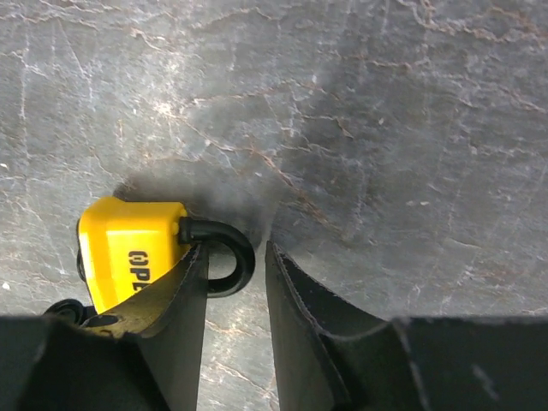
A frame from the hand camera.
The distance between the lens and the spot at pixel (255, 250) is 6 inches.
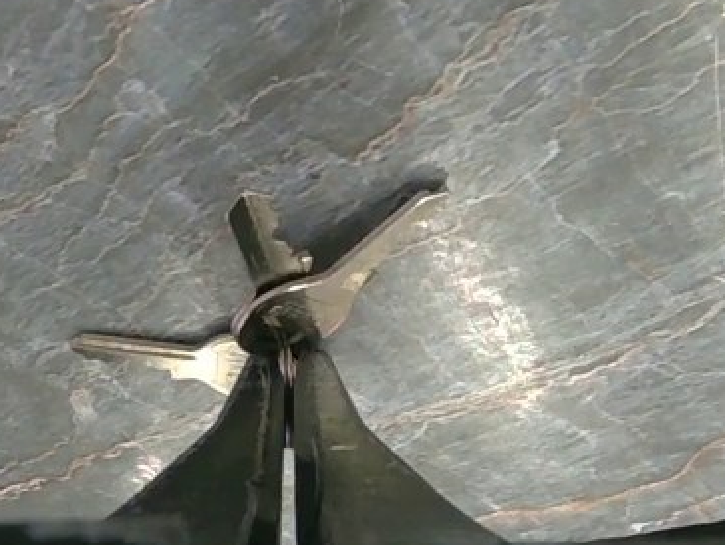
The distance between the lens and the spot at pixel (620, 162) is 5 inches.
